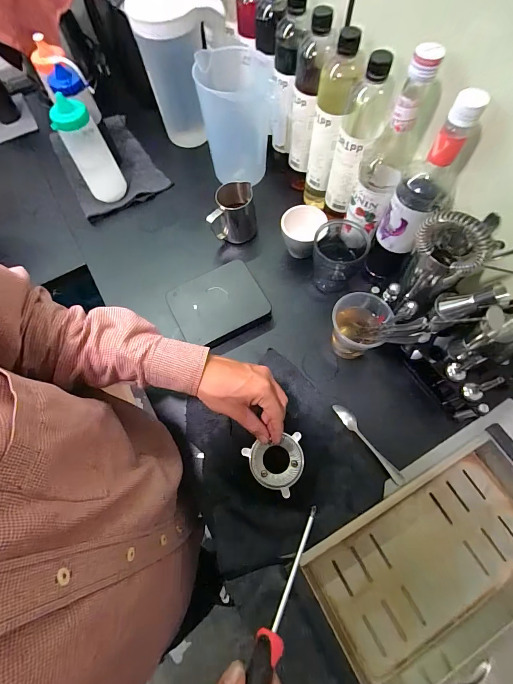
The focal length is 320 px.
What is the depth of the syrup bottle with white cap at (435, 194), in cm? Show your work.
Edges: (476, 88), (379, 282)
True span across the line of sight ≈ 31.7 cm
Span in pixels = √((476 − 379)² + (282 − 88)²) = 217 px
Depth = focal length × true span / span in pixels = 320 × 31.7 / 217 = 46.7 cm
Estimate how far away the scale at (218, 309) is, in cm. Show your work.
Edges: (178, 328), (260, 287)
True span across the line of sight ≈ 16.6 cm
Span in pixels = √((260 − 178)² + (328 − 287)²) = 92 px
Depth = focal length × true span / span in pixels = 320 × 16.6 / 92 = 57.7 cm
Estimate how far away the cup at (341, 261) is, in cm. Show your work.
Edges: (338, 219), (338, 292)
True span across the line of sight ≈ 13.2 cm
Span in pixels = 292 − 219 = 73 px
Depth = focal length × true span / span in pixels = 320 × 13.2 / 73 = 57.9 cm
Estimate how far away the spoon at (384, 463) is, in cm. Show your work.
Edges: (335, 404), (402, 485)
True span across the line of sight ≈ 16.1 cm
Span in pixels = √((402 − 335)² + (485 − 404)²) = 105 px
Depth = focal length × true span / span in pixels = 320 × 16.1 / 105 = 49.1 cm
